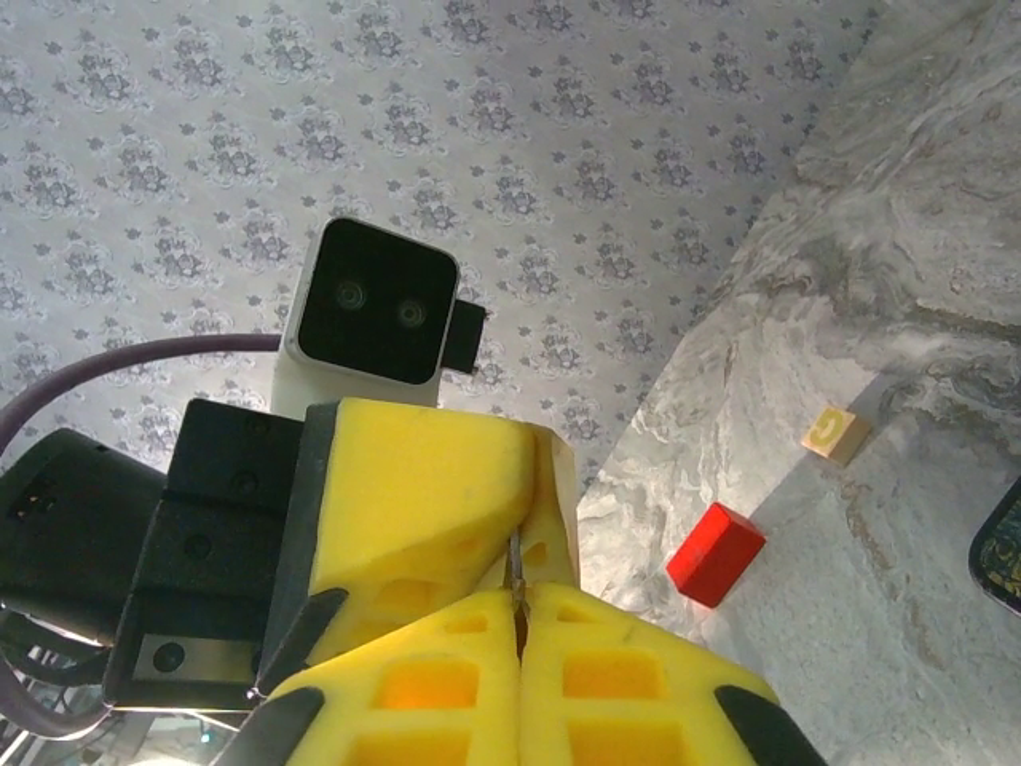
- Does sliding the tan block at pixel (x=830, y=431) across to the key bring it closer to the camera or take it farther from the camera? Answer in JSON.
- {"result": "closer"}
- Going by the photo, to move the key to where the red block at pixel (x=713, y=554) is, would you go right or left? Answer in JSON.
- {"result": "right"}
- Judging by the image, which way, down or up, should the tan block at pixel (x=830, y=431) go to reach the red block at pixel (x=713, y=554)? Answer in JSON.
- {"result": "down"}
